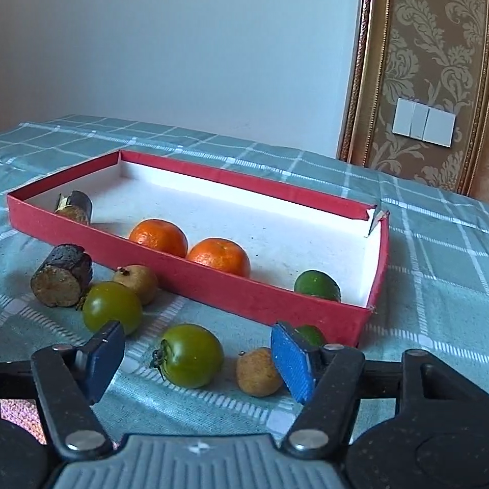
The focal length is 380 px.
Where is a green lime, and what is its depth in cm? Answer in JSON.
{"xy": [317, 284], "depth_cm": 23.9}
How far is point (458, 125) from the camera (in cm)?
78.4
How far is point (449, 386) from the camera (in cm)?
6.7
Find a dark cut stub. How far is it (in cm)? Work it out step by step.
Location: (76, 206)
Opposite edges: (58, 199), (92, 210)
Size in the image = √((92 − 58)² + (210 − 199)²) = 36 px
Physical size ≈ 3.1 cm
Depth = focal length × physical size / size in the image = 380 × 3.1 / 36 = 32.7 cm
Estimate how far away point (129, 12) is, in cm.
87.5
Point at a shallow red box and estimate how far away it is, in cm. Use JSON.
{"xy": [186, 277], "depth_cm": 25.5}
